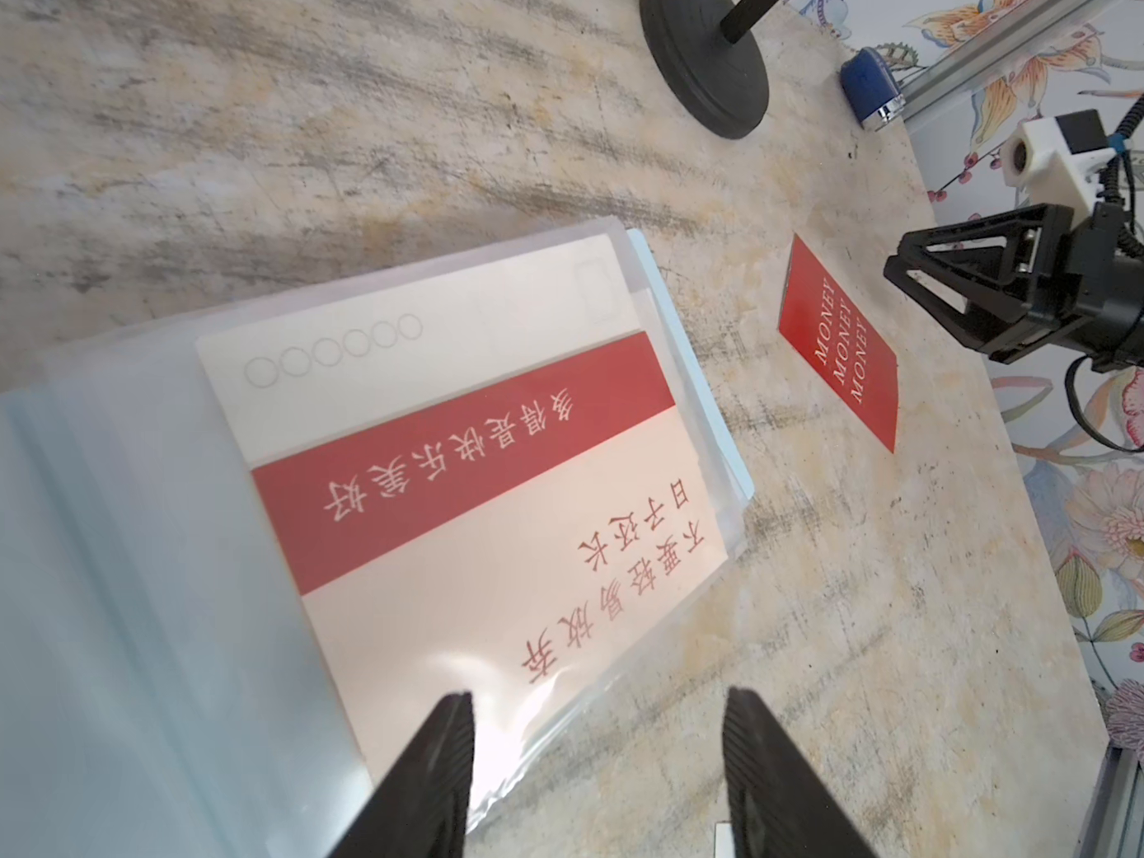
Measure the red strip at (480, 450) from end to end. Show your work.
True size ≈ 13.9 cm
Edges: (276, 532), (664, 377)
Size in pixels = √((664 - 276)² + (532 - 377)²) = 418 px
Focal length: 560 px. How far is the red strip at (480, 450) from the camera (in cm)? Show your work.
Distance from the camera = focal length × true size / size in pixels = 560 × 13.9 / 418 = 18.6 cm
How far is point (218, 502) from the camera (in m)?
0.126
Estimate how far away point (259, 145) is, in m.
0.181
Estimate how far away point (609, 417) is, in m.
0.199
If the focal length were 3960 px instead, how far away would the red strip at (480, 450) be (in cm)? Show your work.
Distance from the camera = focal length × true size / size in pixels = 3960 × 13.9 / 418 = 131.7 cm
